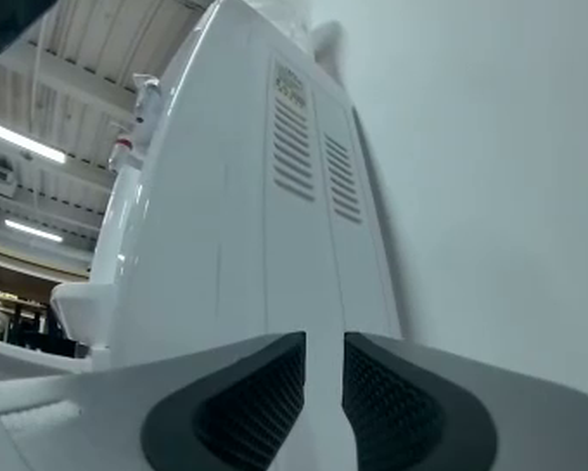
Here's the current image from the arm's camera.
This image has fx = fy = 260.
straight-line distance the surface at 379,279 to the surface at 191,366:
22.3 cm.
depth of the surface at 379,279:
26.6 cm.
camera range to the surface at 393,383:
7.5 cm.
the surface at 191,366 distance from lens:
8.1 cm.
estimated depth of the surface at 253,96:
22.3 cm.
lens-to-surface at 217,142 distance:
17.5 cm.
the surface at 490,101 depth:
23.6 cm.
